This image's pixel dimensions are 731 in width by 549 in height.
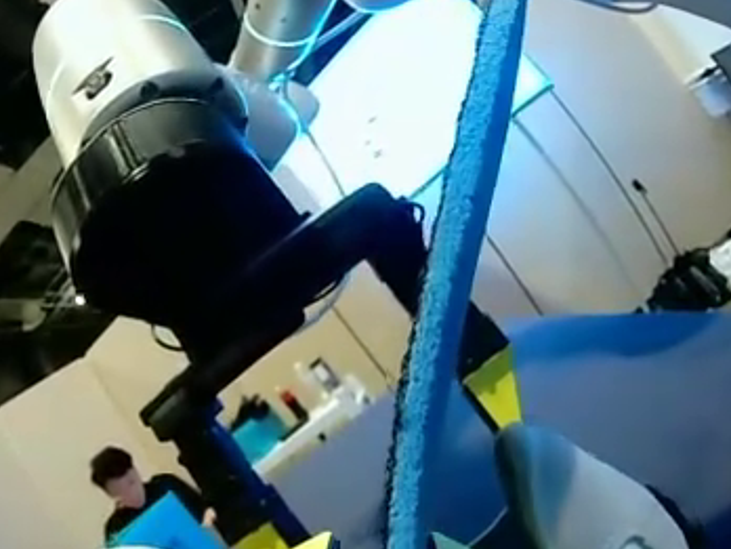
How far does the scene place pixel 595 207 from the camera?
209.8 cm

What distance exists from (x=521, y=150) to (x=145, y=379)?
99.84 inches

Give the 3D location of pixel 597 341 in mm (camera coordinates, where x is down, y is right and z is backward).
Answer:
(63, 247, -425)

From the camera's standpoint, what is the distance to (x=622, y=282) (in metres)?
2.03

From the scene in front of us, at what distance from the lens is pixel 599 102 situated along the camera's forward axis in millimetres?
2075

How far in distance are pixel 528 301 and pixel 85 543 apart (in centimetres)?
271.9

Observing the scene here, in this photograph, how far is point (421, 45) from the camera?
148.6 cm

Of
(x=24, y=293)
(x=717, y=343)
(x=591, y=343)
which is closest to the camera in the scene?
(x=717, y=343)

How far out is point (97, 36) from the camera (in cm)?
19.1

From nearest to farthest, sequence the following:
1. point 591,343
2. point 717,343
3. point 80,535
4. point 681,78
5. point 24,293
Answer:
point 717,343
point 591,343
point 80,535
point 681,78
point 24,293

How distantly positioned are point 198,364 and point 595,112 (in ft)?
8.21

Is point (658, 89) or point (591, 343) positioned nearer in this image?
point (591, 343)

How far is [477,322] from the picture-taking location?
143 mm

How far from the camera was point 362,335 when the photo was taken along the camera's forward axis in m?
2.21

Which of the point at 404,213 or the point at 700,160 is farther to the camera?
the point at 700,160

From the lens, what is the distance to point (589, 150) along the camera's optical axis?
209.5 centimetres

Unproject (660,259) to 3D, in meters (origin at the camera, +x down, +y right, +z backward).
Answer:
(-0.158, 1.589, -2.043)

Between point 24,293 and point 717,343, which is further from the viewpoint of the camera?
point 24,293

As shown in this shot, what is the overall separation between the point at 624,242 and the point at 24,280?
6.38 meters

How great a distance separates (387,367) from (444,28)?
1.58 metres

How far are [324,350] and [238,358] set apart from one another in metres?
2.12

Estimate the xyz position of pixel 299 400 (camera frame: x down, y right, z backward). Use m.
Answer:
(0.633, -0.341, -2.179)

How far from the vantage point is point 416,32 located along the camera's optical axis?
147.3 centimetres
